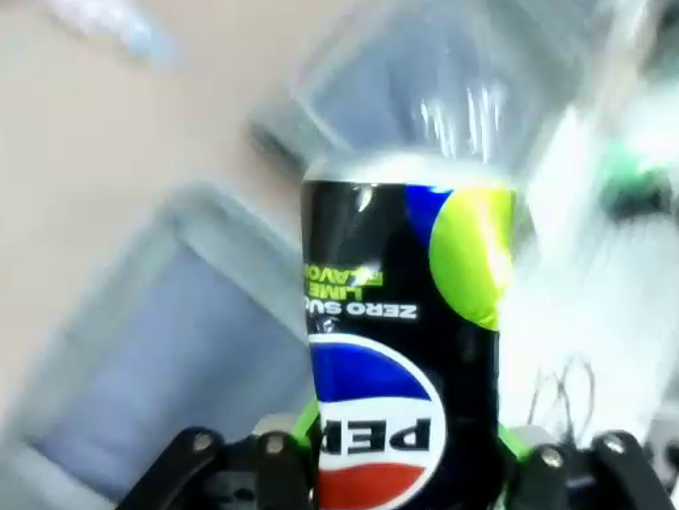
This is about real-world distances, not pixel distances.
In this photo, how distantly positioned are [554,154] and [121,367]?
41.6 cm

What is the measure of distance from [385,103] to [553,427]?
0.515 m

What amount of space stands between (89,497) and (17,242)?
0.220m

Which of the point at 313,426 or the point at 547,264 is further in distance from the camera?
the point at 547,264

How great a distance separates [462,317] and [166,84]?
1.237 feet

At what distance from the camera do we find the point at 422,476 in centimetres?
10.4

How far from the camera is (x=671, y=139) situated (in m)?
0.636

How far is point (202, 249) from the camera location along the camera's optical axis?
1.192 ft

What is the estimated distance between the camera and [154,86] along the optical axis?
38.4cm

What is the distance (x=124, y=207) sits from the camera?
1.206 feet

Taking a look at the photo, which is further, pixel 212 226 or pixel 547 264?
pixel 547 264

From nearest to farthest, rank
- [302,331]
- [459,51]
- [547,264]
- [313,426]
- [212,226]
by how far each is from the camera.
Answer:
[313,426] → [212,226] → [302,331] → [459,51] → [547,264]

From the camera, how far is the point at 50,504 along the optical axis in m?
0.289

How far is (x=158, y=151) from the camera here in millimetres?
380

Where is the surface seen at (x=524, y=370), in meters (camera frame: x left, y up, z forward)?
(-0.259, -0.160, 0.619)

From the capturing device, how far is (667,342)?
720 millimetres

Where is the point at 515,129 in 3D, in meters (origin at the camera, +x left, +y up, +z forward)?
(-0.187, 0.136, 0.476)

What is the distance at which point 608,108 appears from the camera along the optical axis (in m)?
0.722

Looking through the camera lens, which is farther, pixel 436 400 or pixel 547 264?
pixel 547 264

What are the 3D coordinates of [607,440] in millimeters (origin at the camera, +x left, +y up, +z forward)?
(-66, -46, 98)

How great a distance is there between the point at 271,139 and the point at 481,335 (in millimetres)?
326

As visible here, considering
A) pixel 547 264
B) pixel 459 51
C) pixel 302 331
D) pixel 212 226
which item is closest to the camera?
pixel 212 226

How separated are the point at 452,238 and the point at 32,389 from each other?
379mm
